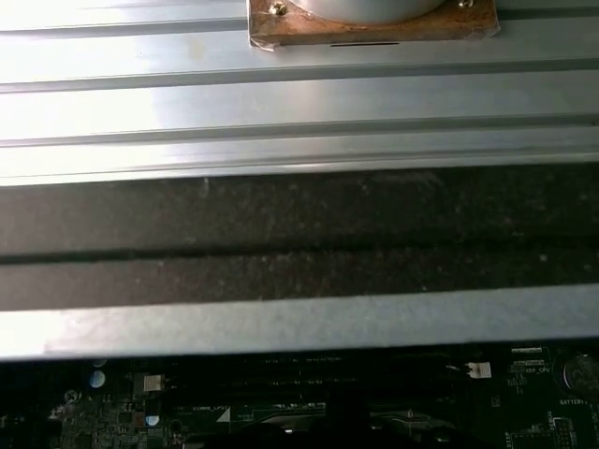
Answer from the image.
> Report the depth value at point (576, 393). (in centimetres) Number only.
17.2
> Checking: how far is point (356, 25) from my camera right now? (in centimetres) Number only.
23.4
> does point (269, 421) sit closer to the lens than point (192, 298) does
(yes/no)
no
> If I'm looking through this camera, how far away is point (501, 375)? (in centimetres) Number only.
17.7
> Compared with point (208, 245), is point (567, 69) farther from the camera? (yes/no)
yes
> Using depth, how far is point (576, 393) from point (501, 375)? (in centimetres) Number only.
3.3
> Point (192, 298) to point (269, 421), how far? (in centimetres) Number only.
15.8
